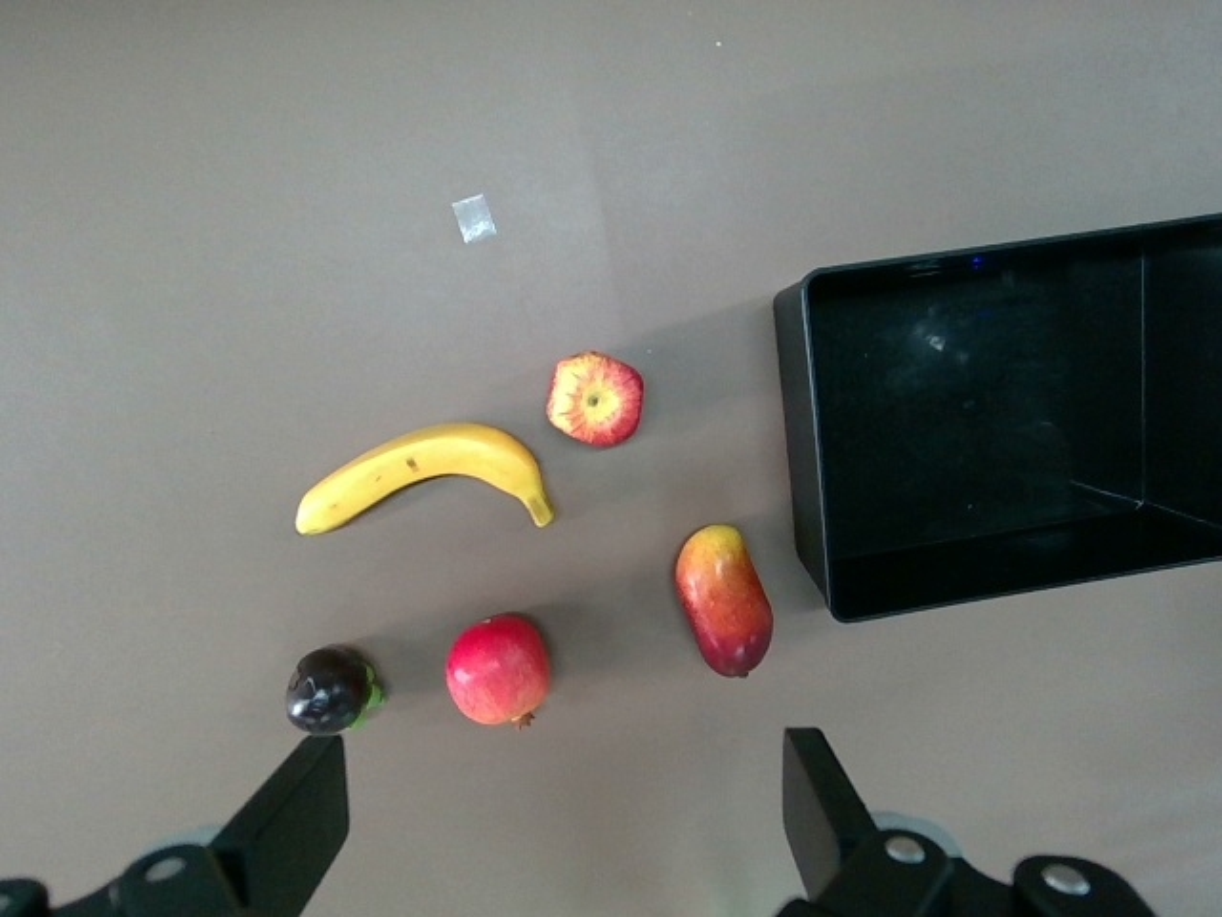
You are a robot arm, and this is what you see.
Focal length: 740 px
<question>What's the depth of the banana in this frame?</question>
<answer>532 mm.</answer>
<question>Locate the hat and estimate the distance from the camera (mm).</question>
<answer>I can't find the hat in this picture.</answer>
<question>Can the camera see the apple right now? (Y/N)</question>
<answer>Y.</answer>
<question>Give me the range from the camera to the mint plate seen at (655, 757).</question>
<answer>I don't see the mint plate anywhere in the frame.</answer>
